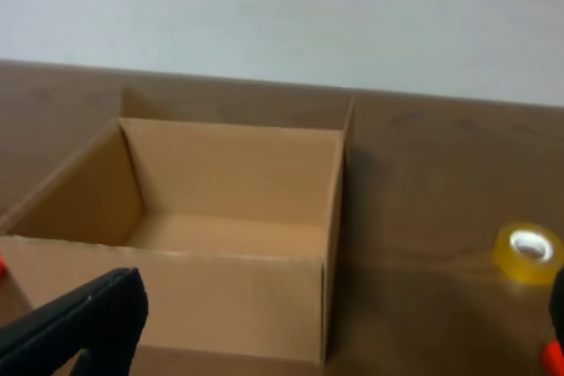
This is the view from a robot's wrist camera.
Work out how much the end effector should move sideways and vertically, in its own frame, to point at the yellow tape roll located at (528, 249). 6.4 in to the right, 5.9 in down
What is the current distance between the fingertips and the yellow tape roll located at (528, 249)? ~12.0 in
